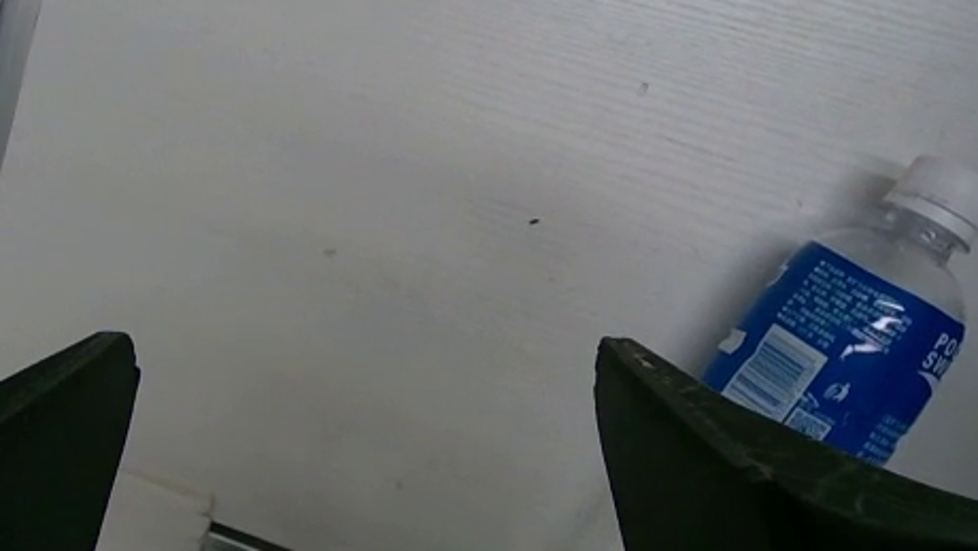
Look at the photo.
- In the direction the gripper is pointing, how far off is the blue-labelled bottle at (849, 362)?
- 2.6 inches
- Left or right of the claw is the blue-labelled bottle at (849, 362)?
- Right
